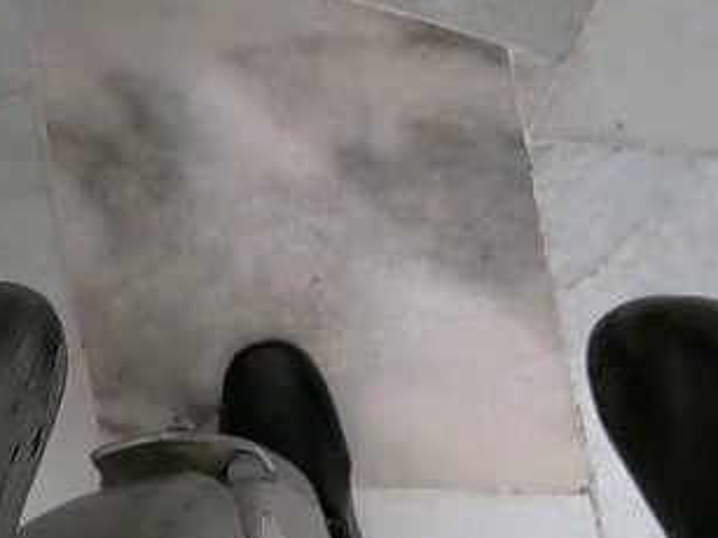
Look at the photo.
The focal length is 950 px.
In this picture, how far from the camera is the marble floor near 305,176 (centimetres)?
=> 63.1
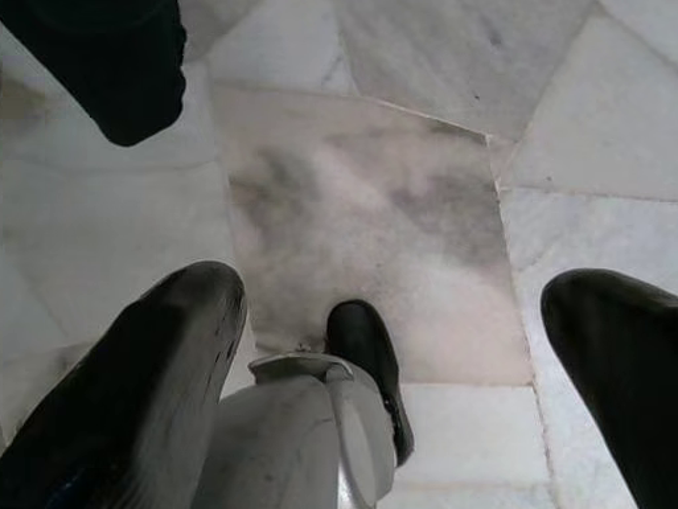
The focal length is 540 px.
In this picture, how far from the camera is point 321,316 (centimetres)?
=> 63.3
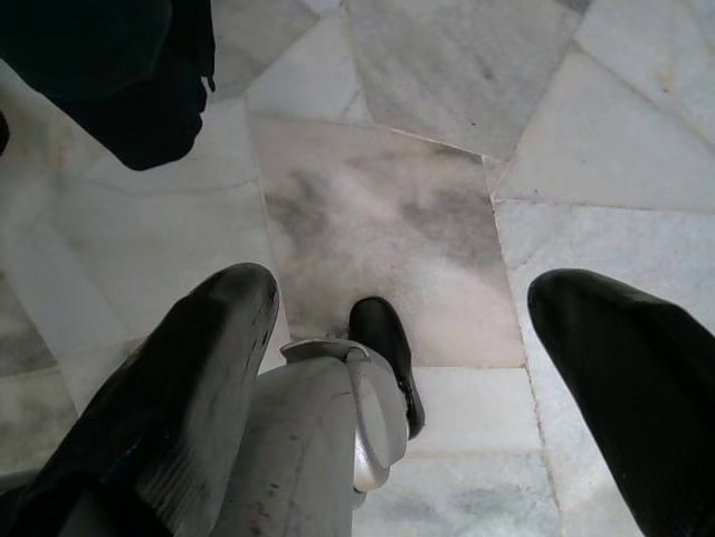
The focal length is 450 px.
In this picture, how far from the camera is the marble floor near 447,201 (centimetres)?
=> 62.5
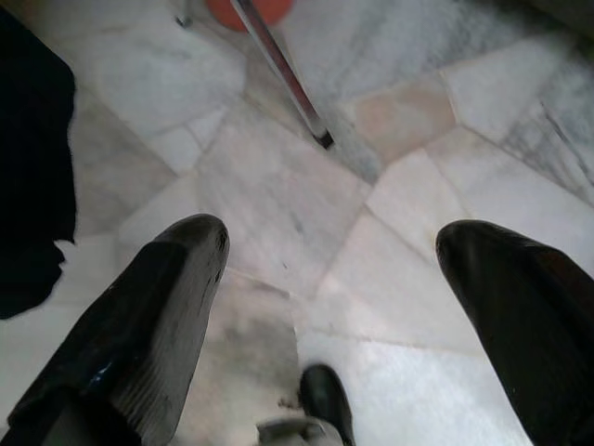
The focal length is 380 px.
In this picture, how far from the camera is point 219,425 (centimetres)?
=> 61.7
